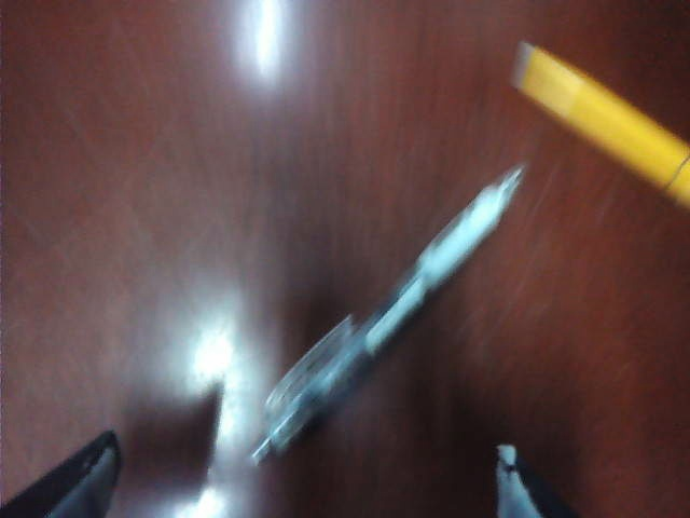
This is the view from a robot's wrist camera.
Query: How far is the yellow pen at (604,119) from where the picture was taken? (Unit: meters) Number only.
Result: 0.20
Query: What distance separates the spot at (648,186) from the camera? (Unit: meters) Number only.
Result: 0.20
Query: Can you tell if the spot at (451,352) is more than 0.4 m away from the camera?
Result: no
Query: Quick sanity check: the spot at (102,71) more than 0.1 m out from the camera?
Result: yes
